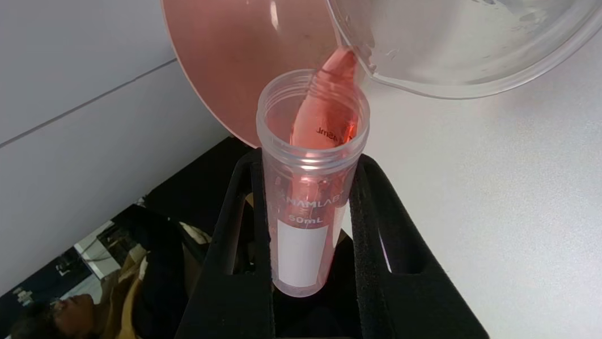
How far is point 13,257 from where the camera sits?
1.520ft

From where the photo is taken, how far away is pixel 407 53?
0.240 m

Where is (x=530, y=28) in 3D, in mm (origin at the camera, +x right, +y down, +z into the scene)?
(114, -70, 190)

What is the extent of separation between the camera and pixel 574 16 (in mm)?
177

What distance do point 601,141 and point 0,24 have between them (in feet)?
1.215

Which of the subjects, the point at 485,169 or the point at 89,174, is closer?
the point at 485,169

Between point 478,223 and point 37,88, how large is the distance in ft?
1.224

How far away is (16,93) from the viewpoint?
28.3 centimetres

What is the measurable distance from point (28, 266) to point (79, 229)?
84 millimetres

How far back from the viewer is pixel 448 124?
25.1cm

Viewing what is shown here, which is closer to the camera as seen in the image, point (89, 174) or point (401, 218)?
point (401, 218)

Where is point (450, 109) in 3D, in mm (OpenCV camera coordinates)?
(97, -39, 243)

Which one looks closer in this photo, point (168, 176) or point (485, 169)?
point (485, 169)

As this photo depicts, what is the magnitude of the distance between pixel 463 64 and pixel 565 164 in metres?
0.081

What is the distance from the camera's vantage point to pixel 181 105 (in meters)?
0.521

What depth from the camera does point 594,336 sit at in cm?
27.2

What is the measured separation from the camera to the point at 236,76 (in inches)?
11.13

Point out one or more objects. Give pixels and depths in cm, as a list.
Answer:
- pink bowl [234, 41]: 27.7 cm
